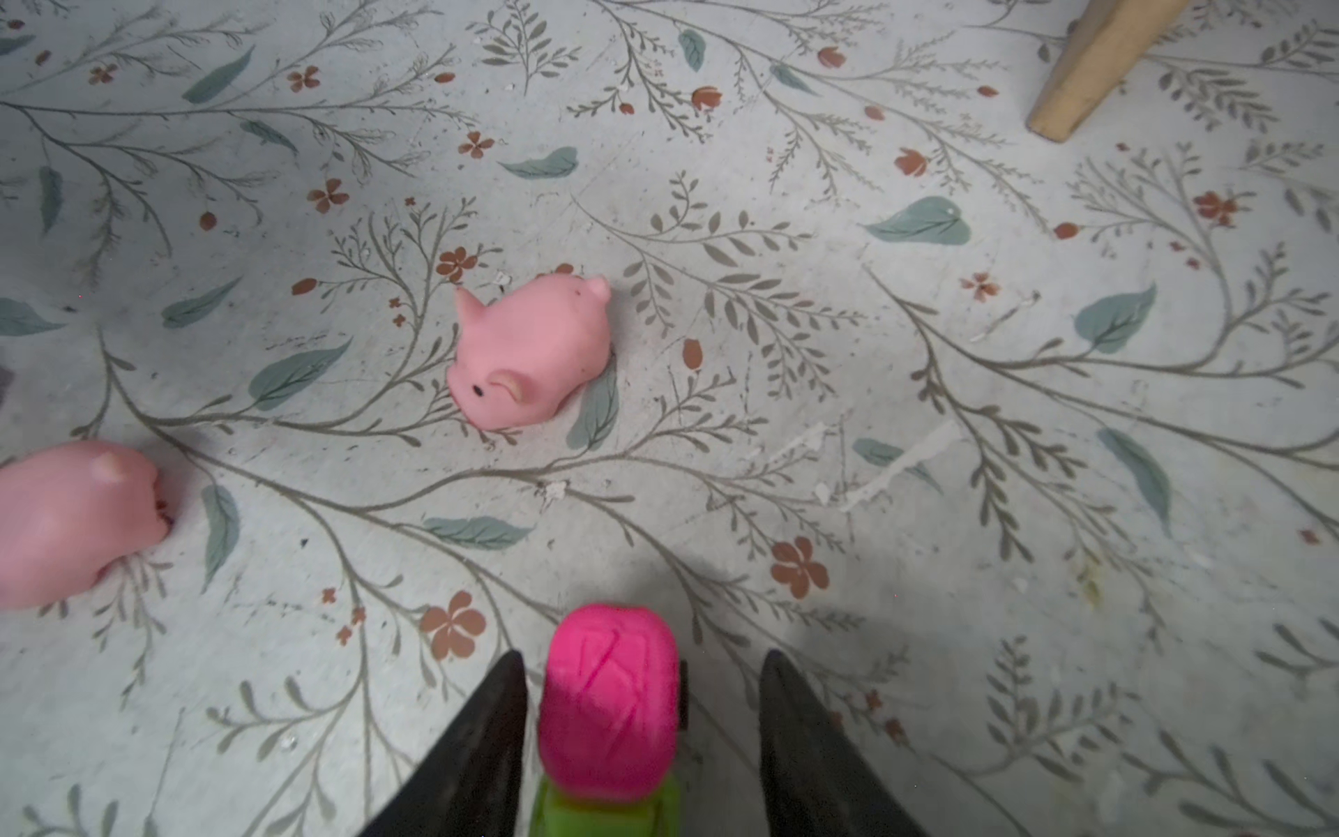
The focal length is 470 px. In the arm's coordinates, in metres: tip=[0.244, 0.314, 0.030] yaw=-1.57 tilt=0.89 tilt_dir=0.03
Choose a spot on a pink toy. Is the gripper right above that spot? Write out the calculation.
Pink toy: pixel (532, 350)
Going straight down, the gripper lands at: (639, 675)
Error right in the picture ≈ -0.026 m
Error up in the picture ≈ 0.067 m
Picture right, in the arm's axes = (cos(yaw), sin(yaw)) = (cos(-1.57), sin(-1.57)) = (0.001, -1.000)
Picture up, in the arm's axes = (-sin(yaw), cos(yaw)) = (1.000, 0.001)
Move = error right × picture right + error up × picture up = -0.026 × (0.001, -1.000) + 0.067 × (1.000, 0.001) = (0.067, 0.026) m
Goal = tip + move = (0.244, 0.314) + (0.067, 0.026) = (0.311, 0.340) m
Distance to move = √(0.067² + 0.026²) = 0.072 m
Lined up (within 0.02 m)? 0.072 ≥ 0.02, so no
